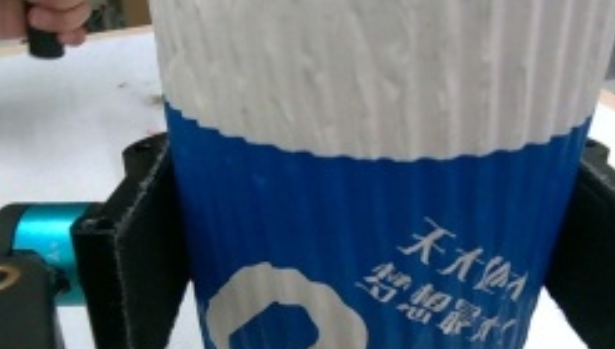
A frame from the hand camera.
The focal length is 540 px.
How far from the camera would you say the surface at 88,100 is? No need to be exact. around 46 centimeters
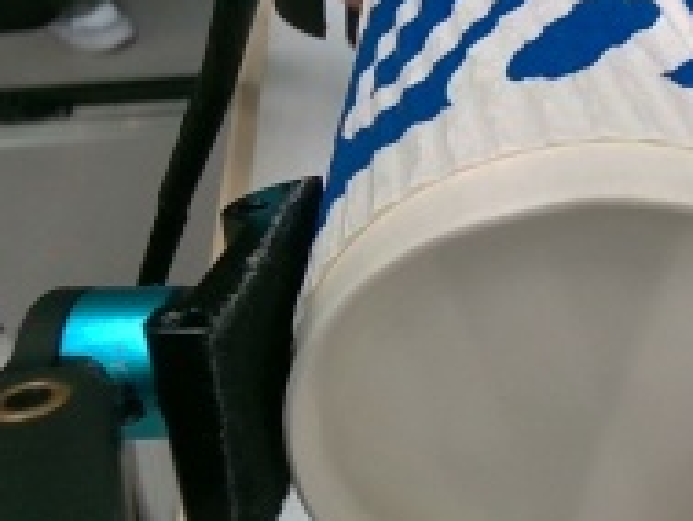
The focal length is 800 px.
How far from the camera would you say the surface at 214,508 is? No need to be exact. around 8 centimeters
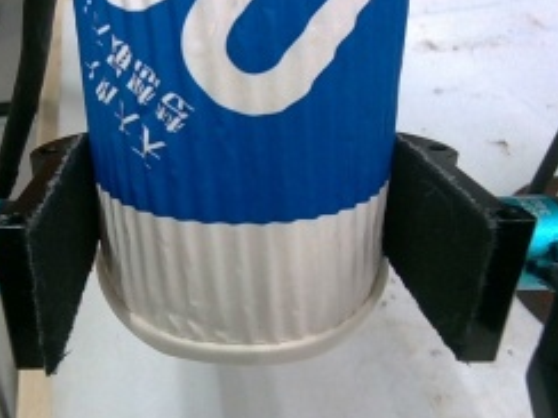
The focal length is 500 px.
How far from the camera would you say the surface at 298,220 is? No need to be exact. around 8 centimeters
